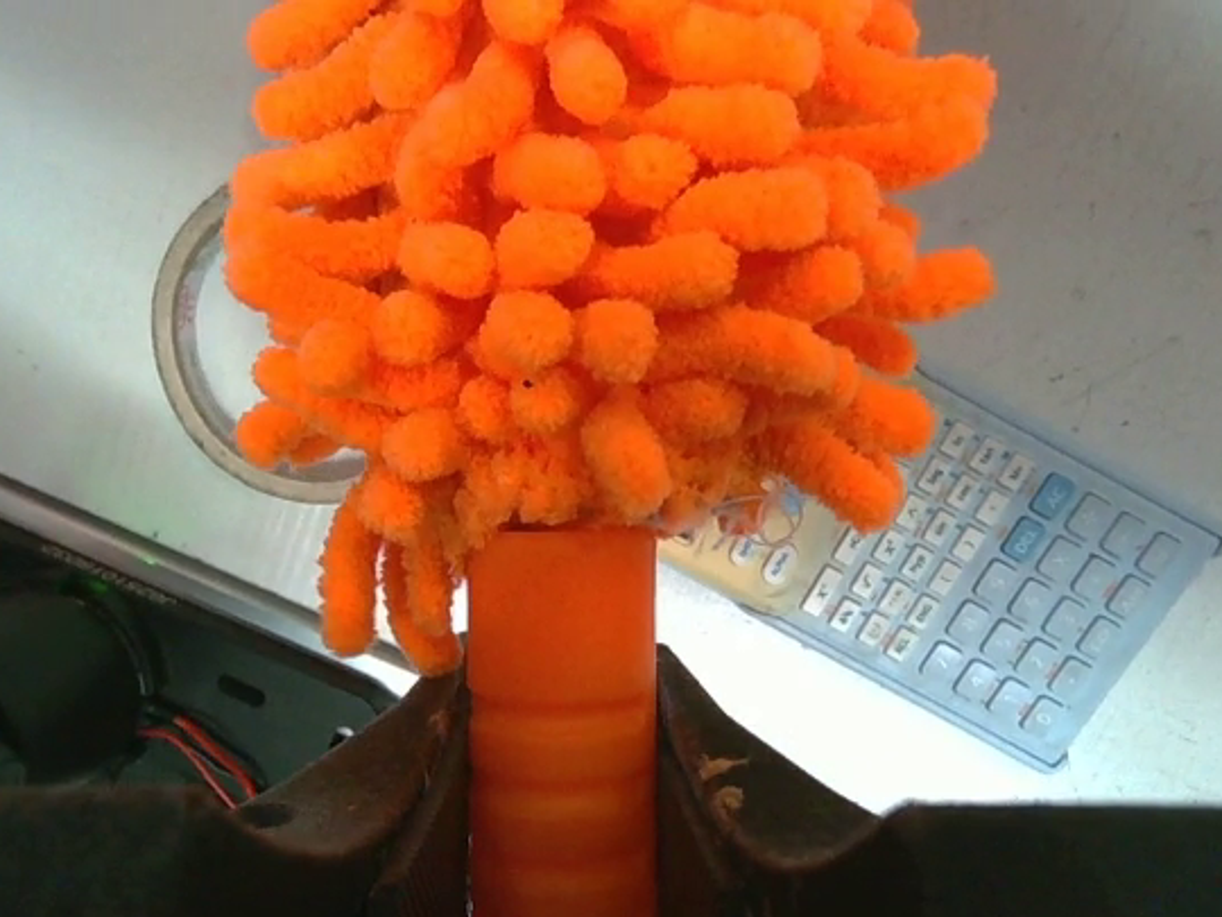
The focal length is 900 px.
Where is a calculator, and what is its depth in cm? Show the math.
Position in the image: (1026, 571)
Opposite edges: (870, 675), (1013, 422)
Size in pixels = √((1013 - 870)² + (675 - 422)²) = 291 px
True size ≈ 7.6 cm
Distance = focal length · true size / size in pixels = 900 · 7.6 / 291 = 23.5 cm
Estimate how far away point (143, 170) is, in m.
0.254
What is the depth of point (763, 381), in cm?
9.8
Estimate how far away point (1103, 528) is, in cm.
23.2
